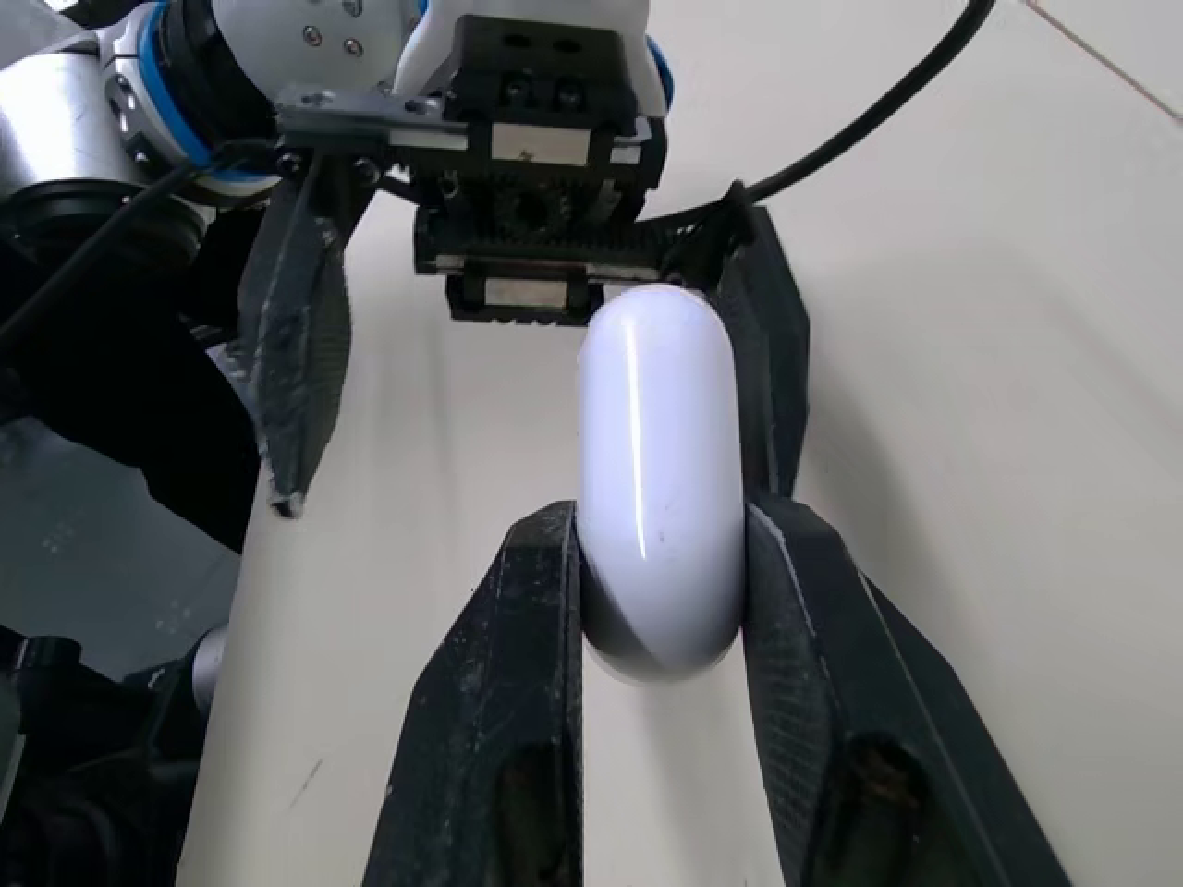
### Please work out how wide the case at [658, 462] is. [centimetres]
The true width of the case at [658, 462] is 2.0 centimeters.

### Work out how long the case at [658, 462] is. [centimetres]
The physical length of the case at [658, 462] comes to roughly 5.0 centimeters.

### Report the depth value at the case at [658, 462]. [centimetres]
The camera sees the case at [658, 462] at a depth of 8.4 centimeters.

